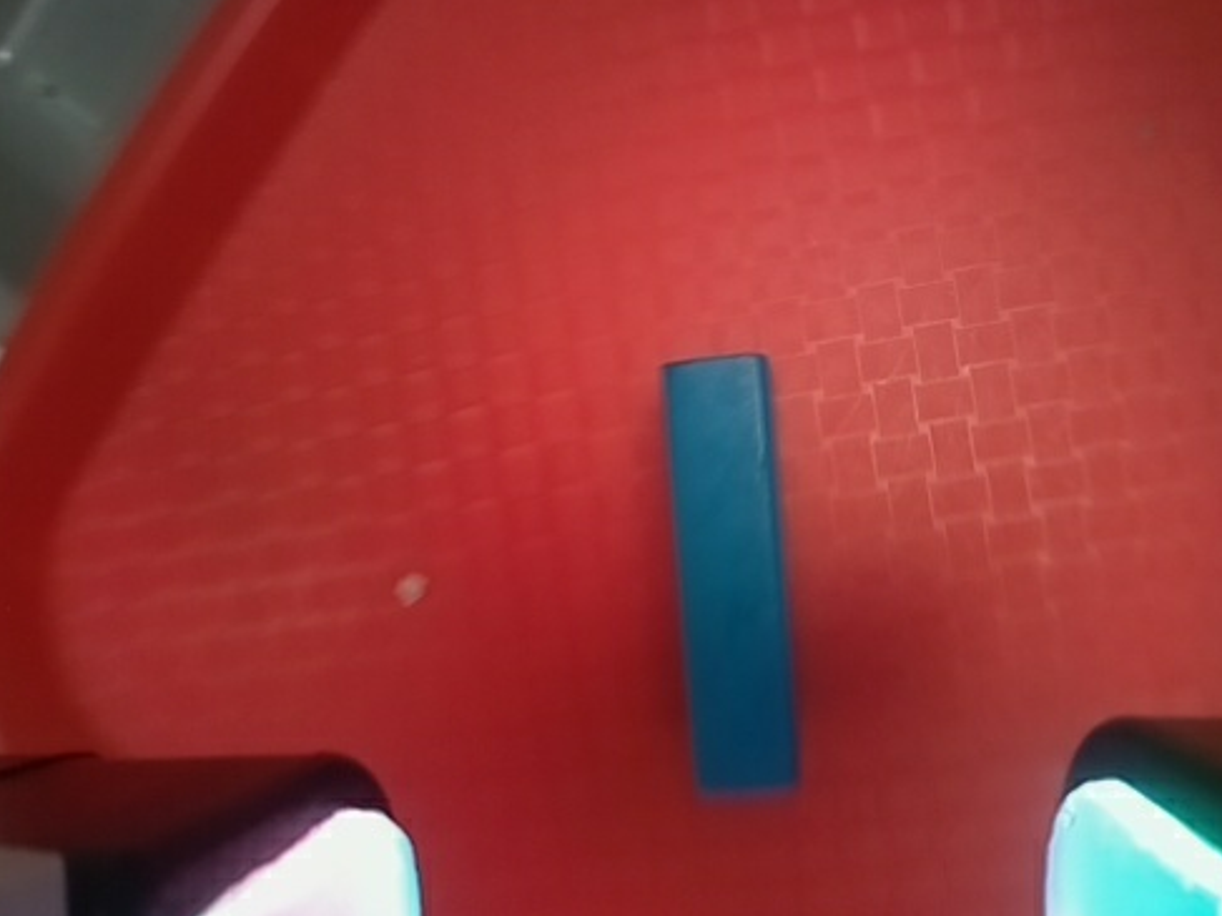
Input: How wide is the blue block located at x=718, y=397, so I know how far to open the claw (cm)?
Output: 1.5 cm
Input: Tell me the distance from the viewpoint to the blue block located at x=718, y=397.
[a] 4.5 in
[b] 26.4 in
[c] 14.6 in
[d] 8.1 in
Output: [a]
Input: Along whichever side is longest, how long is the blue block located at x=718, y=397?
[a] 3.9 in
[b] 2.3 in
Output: [b]
